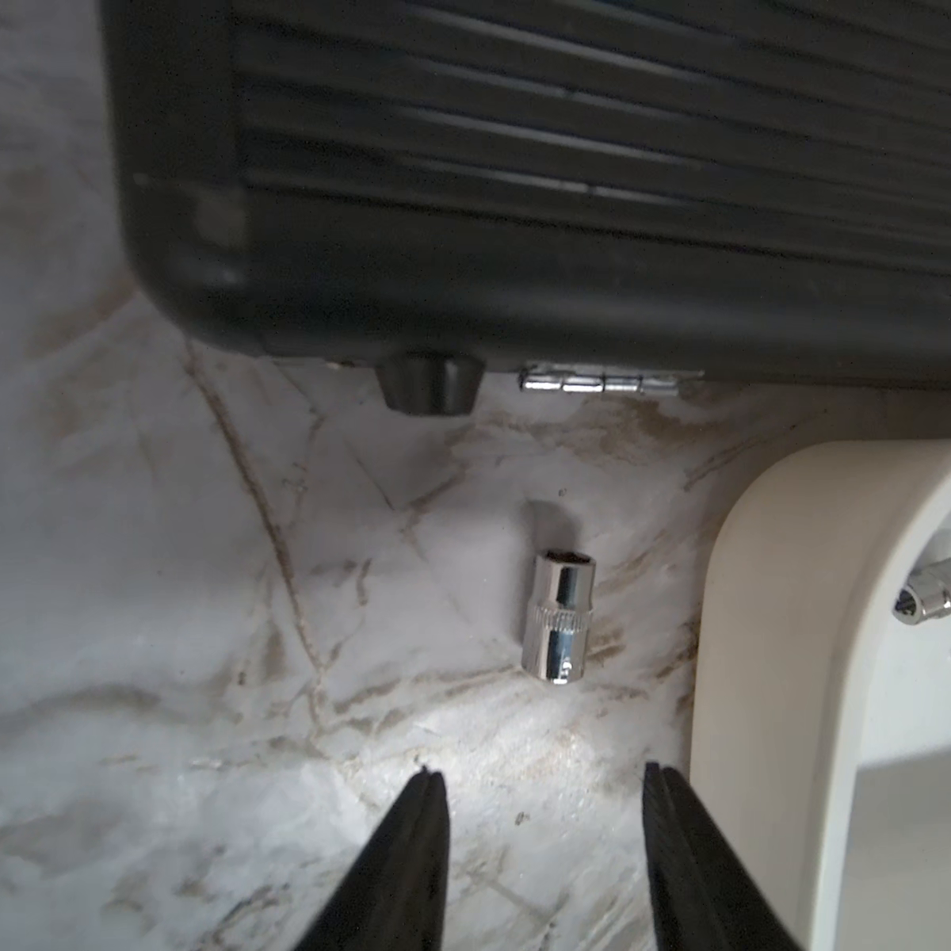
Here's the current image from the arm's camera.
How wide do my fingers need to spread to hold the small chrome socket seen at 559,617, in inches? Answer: Around 0.6 in across.
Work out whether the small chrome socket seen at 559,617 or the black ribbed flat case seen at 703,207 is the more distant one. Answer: The small chrome socket, I'd say.
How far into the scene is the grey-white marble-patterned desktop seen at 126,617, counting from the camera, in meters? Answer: The grey-white marble-patterned desktop seen at 126,617 sits about 0.116 m away.
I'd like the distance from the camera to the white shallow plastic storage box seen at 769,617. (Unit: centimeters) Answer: Maybe 11.8 cm.
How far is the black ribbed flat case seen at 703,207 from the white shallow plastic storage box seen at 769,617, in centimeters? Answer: approx 8.1 cm
